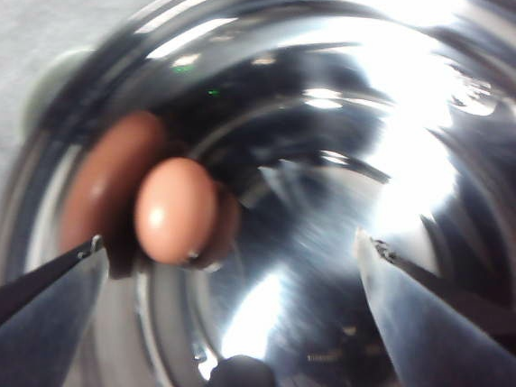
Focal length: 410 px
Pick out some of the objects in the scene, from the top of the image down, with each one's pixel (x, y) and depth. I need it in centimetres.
- brown egg: [99, 198]; 20.0 cm
- brown egg: [176, 213]; 21.2 cm

